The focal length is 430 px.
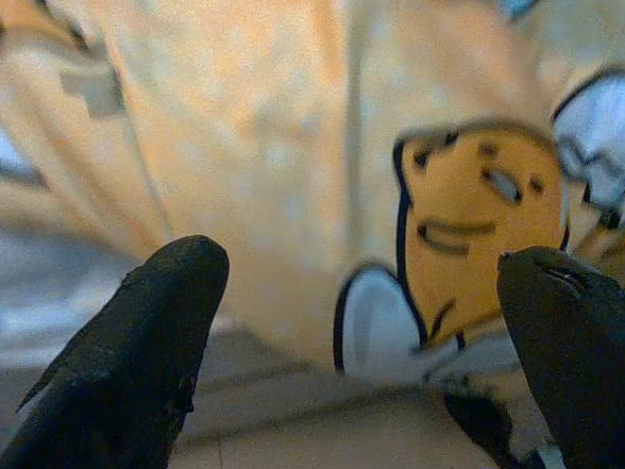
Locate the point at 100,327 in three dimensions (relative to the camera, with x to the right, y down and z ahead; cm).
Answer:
(-3.2, 1.4, 6.7)

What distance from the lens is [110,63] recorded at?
9.58 inches

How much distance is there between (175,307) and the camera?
75 millimetres

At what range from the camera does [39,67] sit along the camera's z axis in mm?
239

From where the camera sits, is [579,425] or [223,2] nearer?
[579,425]

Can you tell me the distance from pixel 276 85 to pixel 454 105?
0.104 m

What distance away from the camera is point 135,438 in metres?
0.064

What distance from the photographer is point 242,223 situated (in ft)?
0.762

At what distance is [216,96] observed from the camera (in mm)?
238

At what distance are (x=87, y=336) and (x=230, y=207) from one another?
0.170m

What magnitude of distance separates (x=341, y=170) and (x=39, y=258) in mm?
180

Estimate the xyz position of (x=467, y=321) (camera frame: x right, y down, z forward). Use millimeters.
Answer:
(104, 58, 289)

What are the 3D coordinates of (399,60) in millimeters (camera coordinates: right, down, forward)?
(51, -102, 252)

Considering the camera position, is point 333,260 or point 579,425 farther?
point 333,260

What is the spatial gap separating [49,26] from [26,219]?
0.108 m

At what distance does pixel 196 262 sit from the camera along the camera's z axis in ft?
0.290

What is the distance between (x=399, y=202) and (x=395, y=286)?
5.1cm

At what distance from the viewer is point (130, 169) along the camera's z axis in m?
0.235

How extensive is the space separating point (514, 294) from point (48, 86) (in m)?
0.253

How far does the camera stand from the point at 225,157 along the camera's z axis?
0.766 feet

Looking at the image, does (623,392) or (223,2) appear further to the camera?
(223,2)
